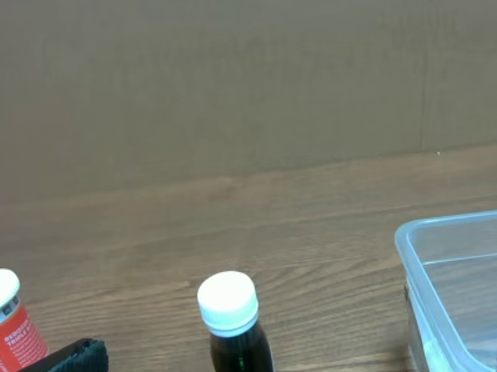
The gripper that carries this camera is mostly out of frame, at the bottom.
Q1. how far do I still have to push forward to be even with the dark bottle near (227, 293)
Reply in plain English.
A1. 4in from the fingertips.

Q2. In this wrist-cam shot, is the dark bottle on the left or the right side of the fingers? Reply in plain English.
A2. I'm going with left.

